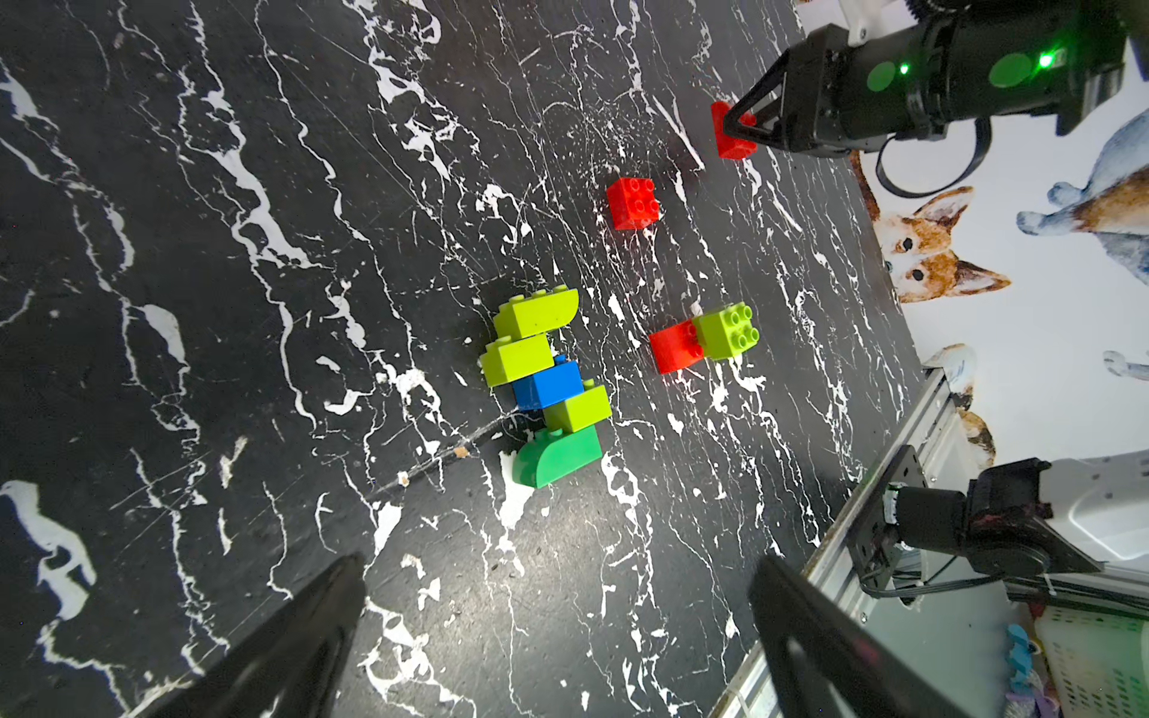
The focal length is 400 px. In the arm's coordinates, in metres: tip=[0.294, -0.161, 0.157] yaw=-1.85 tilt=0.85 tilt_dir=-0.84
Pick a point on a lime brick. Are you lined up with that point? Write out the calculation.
Lime brick: at (536, 315)
Going straight down, the gripper lands at: (422, 505)
Gap right in the picture ≈ 0.048 m
Gap up in the picture ≈ 0.098 m
Picture right, in the arm's axes = (cos(yaw), sin(yaw)) = (cos(-1.85), sin(-1.85)) = (-0.276, -0.961)
Picture up, in the arm's axes = (-sin(yaw), cos(yaw)) = (0.961, -0.276)
Move = gap right × picture right + gap up × picture up = 0.048 × (-0.276, -0.961) + 0.098 × (0.961, -0.276) = (0.081, -0.073) m
Goal = tip + move = (0.294, -0.161) + (0.081, -0.073) = (0.375, -0.234) m
Distance to move = √(0.081² + (-0.073)²) = 0.109 m
Lined up (within 0.02 m)? 0.109 ≥ 0.02, so no
